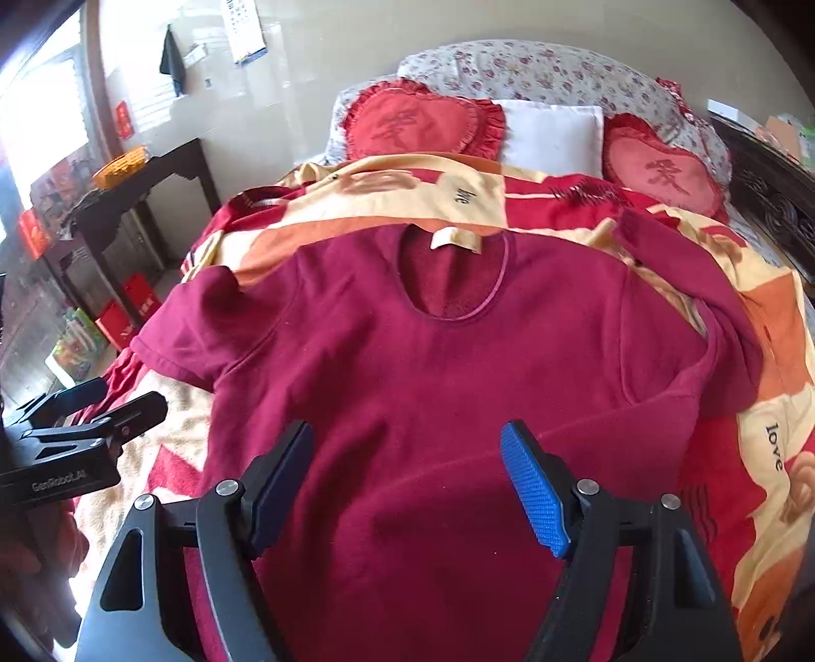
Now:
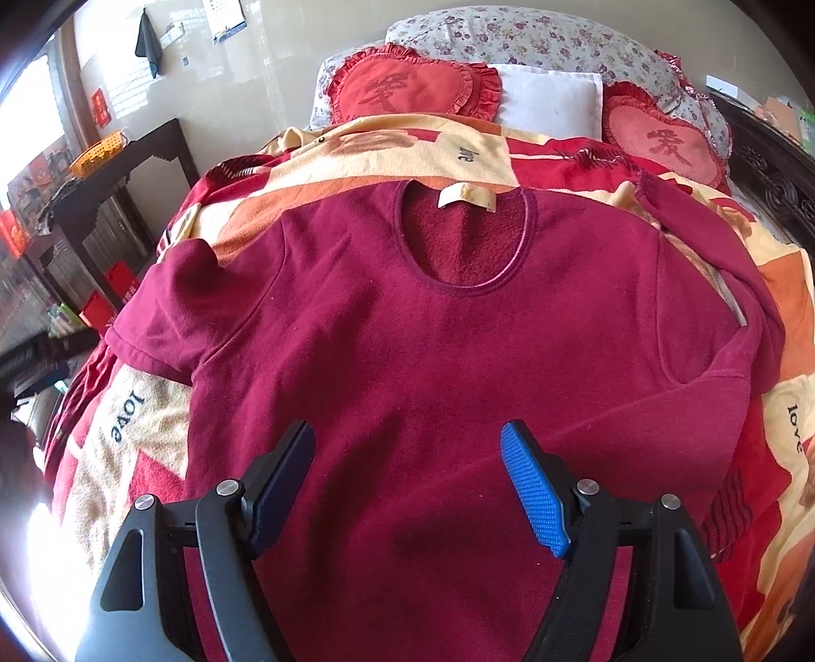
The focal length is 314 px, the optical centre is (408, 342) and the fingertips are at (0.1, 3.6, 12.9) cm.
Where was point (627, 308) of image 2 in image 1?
[592, 337]
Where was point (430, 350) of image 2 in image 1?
[416, 371]
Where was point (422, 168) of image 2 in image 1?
[421, 210]
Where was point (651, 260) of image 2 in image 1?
[617, 294]
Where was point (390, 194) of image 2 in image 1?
[391, 237]
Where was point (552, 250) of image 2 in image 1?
[526, 287]
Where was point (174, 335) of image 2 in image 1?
[199, 348]
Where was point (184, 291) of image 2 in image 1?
[210, 311]
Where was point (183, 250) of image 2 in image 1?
[209, 275]
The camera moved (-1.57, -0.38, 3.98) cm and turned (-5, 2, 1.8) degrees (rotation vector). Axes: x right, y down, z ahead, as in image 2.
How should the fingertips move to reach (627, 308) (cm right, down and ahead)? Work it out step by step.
Match in image 1: (592, 337)
Lens distortion: too large to triangulate
Depth ≈ 17.5 cm
Right of the camera ≈ 14.9 cm
Down from the camera ≈ -2.3 cm
Offset = (right, down, depth) − fingertips = (14.9, -2.3, 17.5) − (0.1, 3.6, 12.9) = (14.8, -5.9, 4.6) cm
Would the fingertips close on that exact spot? no
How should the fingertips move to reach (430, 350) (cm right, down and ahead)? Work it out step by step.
Match in image 1: (416, 371)
Lens distortion: small
With the camera's turn undone = (416, 371) rotated by (5, -2, -1.8) degrees = (405, 343)
Parallax in x = 405 − 430 = -25 px
Pixels from centre = 405 − 408 = -3 px
Depth = (focal length × move right − pixels from centre × move ahead) ÷ parallax = (314 × (-1.57) − (-3) × 3.98) ÷ (-25) = (-492.98 − (-11.94)) ÷ (-25) = -481.04 ÷ (-25) = 19.2 cm
Right of the camera = (x − centre x) × depth ÷ focal length = (430 − 408) × 19.2 ÷ 314 = 1.3 cm
Down from the camera = (y − centre y) × depth ÷ focal length = (350 − 342) × 19.2 ÷ 314 = 0.5 cm
Offset = (right, down, depth) − fingertips = (1.3, 0.5, 19.2) − (0.1, 3.6, 12.9) = (1.2, -3.1, 6.3) cm
Would the fingertips close on that exact spot? no
